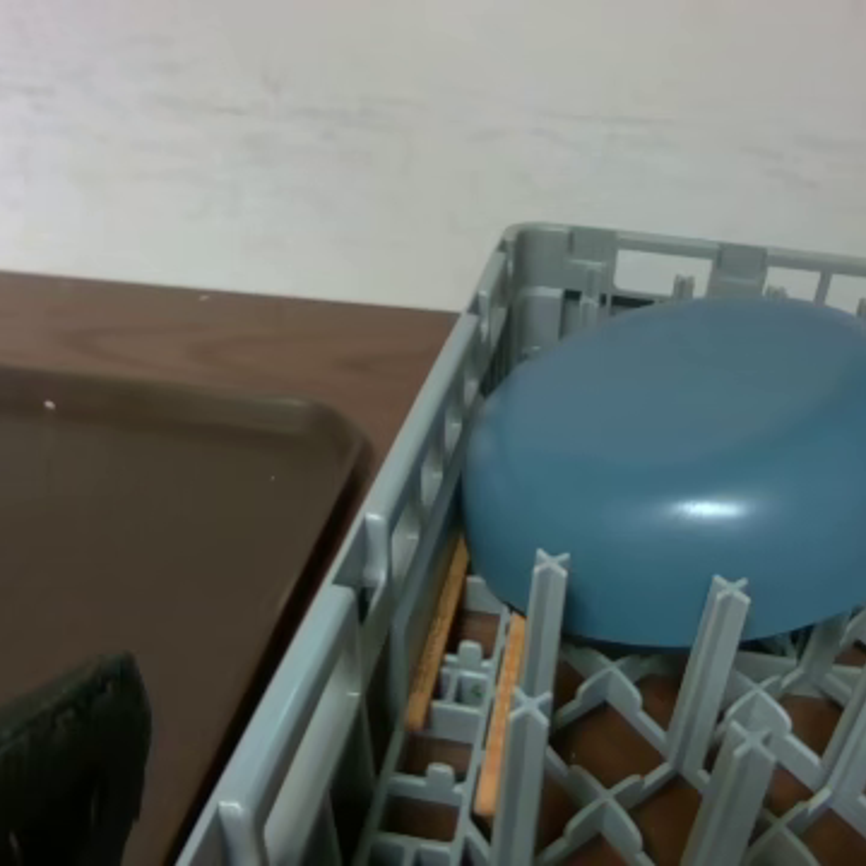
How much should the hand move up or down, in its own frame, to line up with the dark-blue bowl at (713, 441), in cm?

4.0 centimetres down

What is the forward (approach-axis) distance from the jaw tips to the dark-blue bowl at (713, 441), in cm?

16.3 centimetres

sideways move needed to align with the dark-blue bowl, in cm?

6.4 centimetres right

